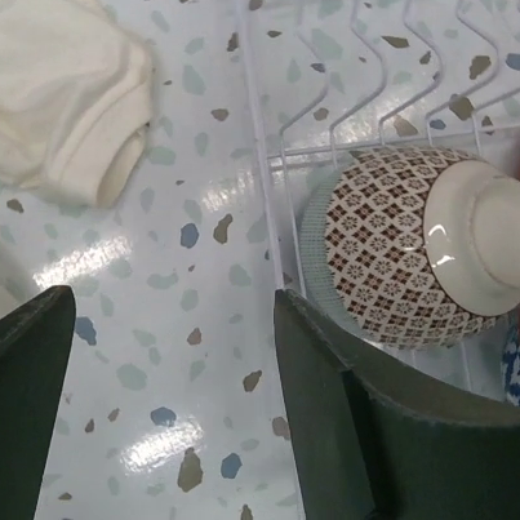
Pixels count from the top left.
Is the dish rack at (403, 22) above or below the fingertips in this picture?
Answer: above
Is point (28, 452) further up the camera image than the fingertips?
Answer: no
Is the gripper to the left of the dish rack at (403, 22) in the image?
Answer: yes
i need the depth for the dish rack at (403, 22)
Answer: roughly 33.3 cm
